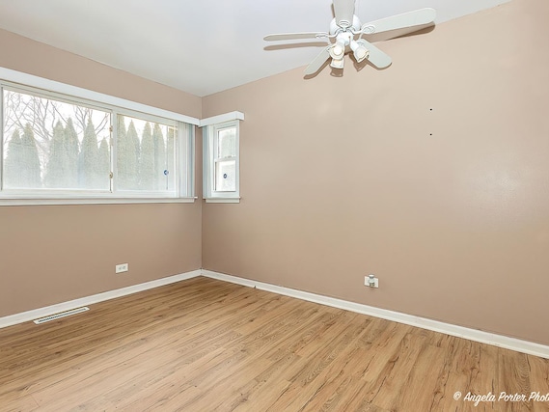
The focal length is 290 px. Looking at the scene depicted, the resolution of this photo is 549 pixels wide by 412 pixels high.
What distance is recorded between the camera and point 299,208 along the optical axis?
342cm

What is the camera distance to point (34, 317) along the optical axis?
2.90 meters

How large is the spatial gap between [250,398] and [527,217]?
7.84ft

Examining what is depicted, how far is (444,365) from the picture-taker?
6.58 feet

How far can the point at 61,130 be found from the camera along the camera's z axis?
123 inches

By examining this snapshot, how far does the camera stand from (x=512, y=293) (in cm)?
220

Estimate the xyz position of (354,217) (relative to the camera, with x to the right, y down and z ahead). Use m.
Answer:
(0.85, 0.12, 2.99)

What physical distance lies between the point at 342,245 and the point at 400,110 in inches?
58.2

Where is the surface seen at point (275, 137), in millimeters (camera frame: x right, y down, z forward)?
(20, -865, 3619)

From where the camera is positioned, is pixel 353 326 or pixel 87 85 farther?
pixel 87 85

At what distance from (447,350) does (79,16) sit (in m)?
4.09

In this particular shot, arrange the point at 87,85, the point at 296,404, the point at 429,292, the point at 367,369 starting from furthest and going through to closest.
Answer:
the point at 87,85 → the point at 429,292 → the point at 367,369 → the point at 296,404

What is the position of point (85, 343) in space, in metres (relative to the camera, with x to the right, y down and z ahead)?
(-1.56, 1.13, 2.43)

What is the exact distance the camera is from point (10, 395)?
1.80 m

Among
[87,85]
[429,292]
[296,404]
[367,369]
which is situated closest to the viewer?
[296,404]

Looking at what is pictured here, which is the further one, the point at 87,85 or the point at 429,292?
the point at 87,85

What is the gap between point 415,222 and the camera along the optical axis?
262cm

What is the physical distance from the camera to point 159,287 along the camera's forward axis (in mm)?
3915

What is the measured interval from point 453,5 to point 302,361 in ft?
9.91

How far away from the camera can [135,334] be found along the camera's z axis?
2585mm

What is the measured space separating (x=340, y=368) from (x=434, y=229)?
1.45 meters

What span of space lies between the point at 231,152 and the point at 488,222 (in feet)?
10.4

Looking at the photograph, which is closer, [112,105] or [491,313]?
[491,313]
